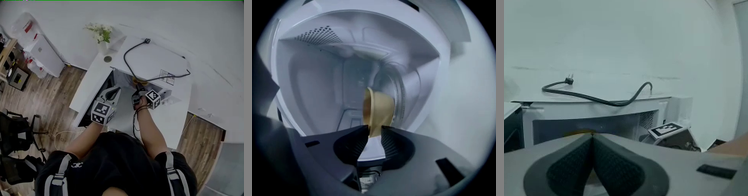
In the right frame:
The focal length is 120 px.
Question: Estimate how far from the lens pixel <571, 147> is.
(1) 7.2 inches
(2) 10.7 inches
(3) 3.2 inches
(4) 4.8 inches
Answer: 3

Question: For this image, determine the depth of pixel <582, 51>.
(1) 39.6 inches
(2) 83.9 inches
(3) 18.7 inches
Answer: 3

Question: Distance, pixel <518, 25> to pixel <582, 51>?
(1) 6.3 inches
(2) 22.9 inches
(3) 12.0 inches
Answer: 3

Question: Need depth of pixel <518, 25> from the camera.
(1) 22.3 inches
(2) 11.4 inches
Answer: 2

